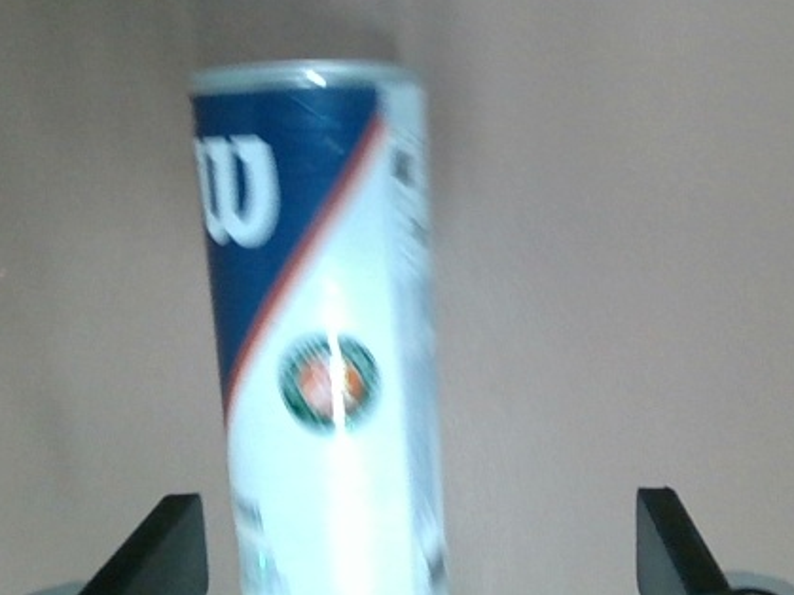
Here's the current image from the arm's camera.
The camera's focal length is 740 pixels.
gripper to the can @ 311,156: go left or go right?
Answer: left
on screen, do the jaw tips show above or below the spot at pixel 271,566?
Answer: above
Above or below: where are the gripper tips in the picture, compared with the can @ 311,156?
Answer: below
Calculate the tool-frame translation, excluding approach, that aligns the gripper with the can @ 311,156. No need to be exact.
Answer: left 3 cm and up 8 cm
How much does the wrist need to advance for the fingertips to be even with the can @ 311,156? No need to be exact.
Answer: 3 cm
